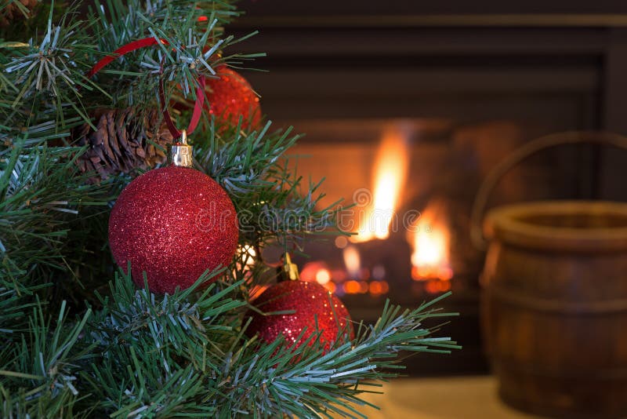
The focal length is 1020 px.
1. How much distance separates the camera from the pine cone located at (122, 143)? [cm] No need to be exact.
About 60 centimeters.
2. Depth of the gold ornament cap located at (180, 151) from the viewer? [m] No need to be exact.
About 0.57 meters.
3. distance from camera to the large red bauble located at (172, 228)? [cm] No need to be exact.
About 54 centimeters.
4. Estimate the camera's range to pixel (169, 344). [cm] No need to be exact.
About 54 centimeters.
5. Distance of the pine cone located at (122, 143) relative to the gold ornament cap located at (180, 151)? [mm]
About 46 millimeters.
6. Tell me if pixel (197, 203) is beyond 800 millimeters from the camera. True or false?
False.
